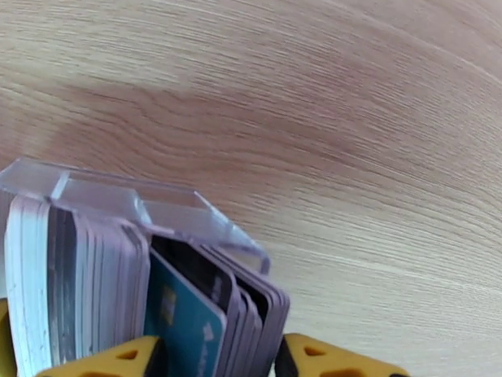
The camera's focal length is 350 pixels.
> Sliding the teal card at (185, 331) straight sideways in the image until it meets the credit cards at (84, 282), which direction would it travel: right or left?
Left
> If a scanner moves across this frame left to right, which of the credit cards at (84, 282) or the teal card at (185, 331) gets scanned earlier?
The credit cards
